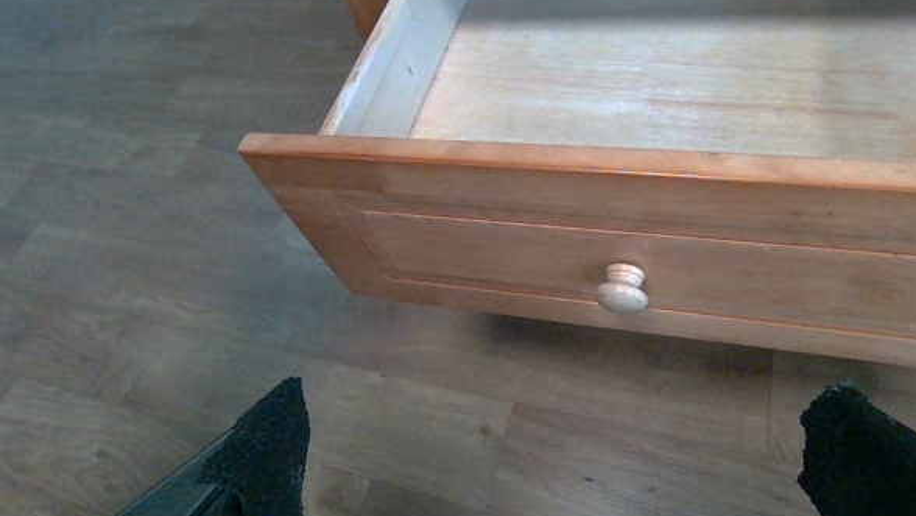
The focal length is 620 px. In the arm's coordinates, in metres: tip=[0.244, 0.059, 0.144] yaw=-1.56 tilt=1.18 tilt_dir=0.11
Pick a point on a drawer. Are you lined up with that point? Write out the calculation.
Drawer: at (623, 253)
Where the gripper would land if lowered straight down: below the picture
Offset right in the picture ≈ 0.018 m
Offset up in the picture ≈ 0.132 m
Picture right, in the arm's axes = (cos(yaw), sin(yaw)) = (cos(-1.56), sin(-1.56)) = (0.011, -1.000)
Picture up, in the arm's axes = (-sin(yaw), cos(yaw)) = (1.000, 0.011)
Move = offset right · picture right + offset up · picture up = 0.018 · (0.011, -1.000) + 0.132 · (1.000, 0.011) = (0.132, -0.017) m
Goal = tip + move = (0.244, 0.059) + (0.132, -0.017) = (0.376, 0.042) m
Distance to move = √(0.132² + (-0.017)²) = 0.133 m
Lined up (within 0.02 m)? 0.133 ≥ 0.02, so no
